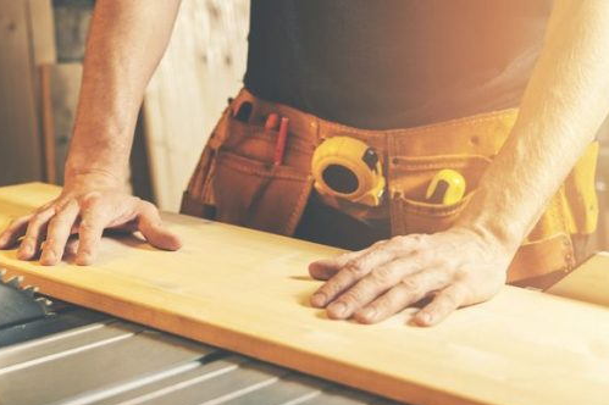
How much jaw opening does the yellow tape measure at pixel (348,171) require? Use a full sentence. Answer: Measured across, the yellow tape measure at pixel (348,171) comes to 0.07 metres.
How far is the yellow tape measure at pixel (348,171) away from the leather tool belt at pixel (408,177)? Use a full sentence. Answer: The estimated distance from the leather tool belt at pixel (408,177) to the yellow tape measure at pixel (348,171) is 0.07 metres.
